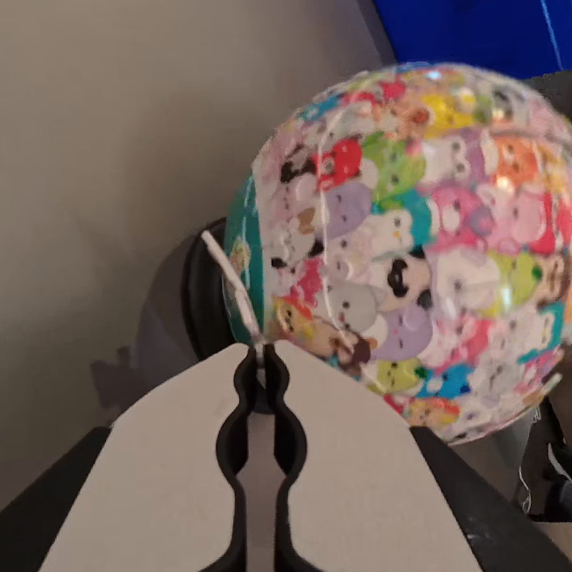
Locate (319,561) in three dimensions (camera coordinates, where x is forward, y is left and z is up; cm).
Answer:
(6.3, -0.5, -3.9)

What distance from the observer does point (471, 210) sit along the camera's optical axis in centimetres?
13.1

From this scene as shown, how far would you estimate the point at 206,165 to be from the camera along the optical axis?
0.232 metres

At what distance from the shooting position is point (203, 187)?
0.227 metres

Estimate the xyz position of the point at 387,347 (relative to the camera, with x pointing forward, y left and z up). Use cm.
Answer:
(13.0, -2.6, -1.7)

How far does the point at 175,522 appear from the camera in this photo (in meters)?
0.069

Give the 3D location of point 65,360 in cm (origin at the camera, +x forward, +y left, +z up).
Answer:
(15.4, 7.1, -2.4)

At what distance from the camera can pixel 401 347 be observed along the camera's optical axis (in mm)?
130

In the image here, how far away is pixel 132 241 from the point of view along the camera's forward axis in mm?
188

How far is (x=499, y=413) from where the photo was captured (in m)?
0.146

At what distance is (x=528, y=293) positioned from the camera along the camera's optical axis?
0.133 m

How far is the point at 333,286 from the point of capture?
0.132m
